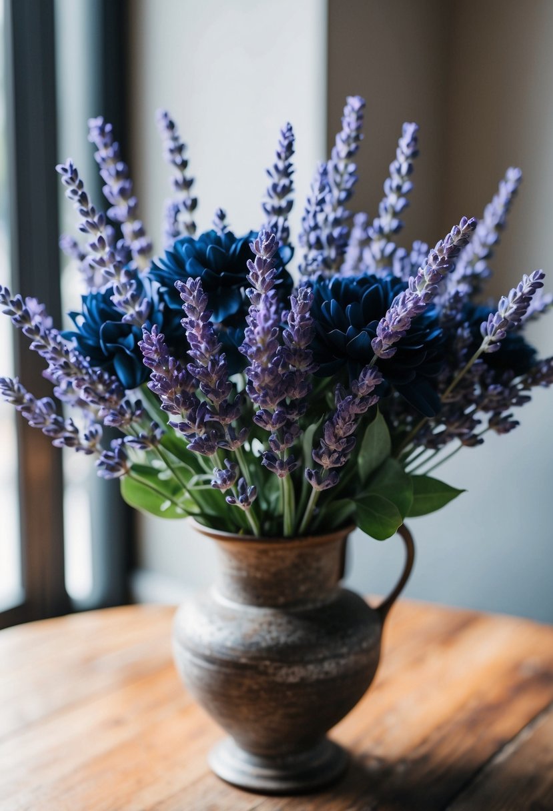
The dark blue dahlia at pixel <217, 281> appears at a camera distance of 0.73 m.
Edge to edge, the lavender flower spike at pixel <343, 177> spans 0.02 m.
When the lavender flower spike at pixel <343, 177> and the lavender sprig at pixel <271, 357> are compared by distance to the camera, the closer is the lavender sprig.
